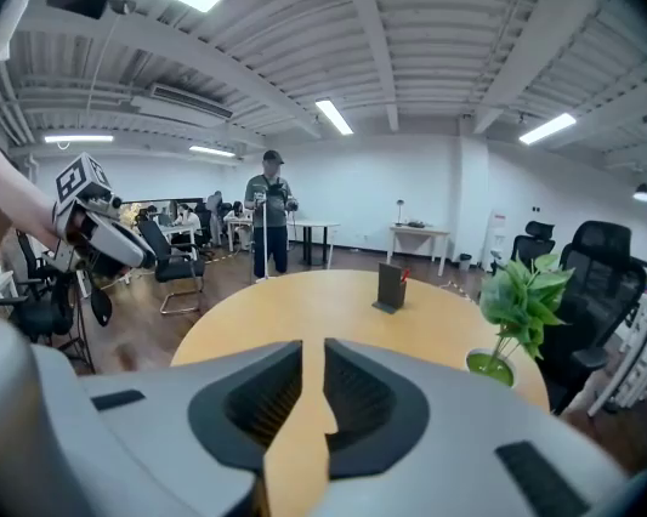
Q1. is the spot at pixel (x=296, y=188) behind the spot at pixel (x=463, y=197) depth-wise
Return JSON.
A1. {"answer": true}

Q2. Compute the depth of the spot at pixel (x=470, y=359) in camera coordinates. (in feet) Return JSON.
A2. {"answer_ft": 0.9}

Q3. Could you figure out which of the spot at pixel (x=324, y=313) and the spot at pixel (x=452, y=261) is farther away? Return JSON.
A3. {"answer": "spot at pixel (x=452, y=261)"}

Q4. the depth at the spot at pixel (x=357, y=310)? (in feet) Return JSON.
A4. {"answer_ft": 2.0}

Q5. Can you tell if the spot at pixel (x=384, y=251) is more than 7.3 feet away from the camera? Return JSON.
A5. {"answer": true}

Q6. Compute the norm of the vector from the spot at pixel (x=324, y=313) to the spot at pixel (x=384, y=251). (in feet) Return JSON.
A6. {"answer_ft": 12.2}

